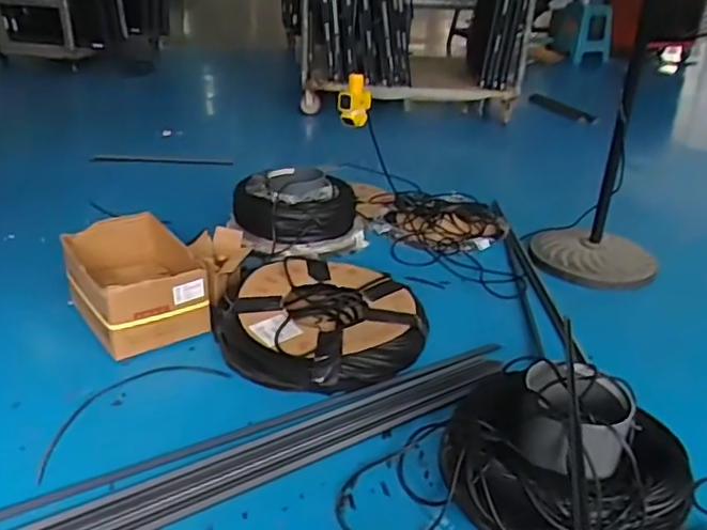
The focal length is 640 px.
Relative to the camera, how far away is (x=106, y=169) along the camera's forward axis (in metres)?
2.370

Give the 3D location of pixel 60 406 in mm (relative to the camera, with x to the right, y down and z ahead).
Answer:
(-639, 309, 1393)

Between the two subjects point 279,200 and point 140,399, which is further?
point 279,200

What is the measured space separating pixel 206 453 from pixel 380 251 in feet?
3.180

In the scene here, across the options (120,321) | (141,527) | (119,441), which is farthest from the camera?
(120,321)

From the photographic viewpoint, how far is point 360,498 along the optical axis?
122.0 cm

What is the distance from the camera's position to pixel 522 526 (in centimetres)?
111.5

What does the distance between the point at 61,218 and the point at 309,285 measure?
101.8cm

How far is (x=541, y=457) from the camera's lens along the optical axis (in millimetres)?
1165

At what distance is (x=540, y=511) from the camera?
1111 mm

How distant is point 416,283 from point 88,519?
108.5 cm

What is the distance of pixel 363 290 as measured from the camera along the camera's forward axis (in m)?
1.745

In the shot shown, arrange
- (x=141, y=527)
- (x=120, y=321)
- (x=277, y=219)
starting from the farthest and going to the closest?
(x=277, y=219) > (x=120, y=321) > (x=141, y=527)

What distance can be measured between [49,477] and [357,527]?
597 millimetres

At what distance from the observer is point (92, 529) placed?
3.695 feet

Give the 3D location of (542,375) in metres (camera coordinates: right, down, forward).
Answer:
(0.360, 0.210, 1.216)

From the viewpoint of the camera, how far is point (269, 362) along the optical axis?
1479mm

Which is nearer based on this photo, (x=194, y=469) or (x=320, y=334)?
(x=194, y=469)

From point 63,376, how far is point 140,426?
0.277 m

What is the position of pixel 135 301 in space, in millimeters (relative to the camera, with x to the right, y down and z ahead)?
(-516, 87, 1511)

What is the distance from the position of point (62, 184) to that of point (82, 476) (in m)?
1.364

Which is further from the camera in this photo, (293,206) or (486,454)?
(293,206)

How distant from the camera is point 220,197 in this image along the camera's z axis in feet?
7.748
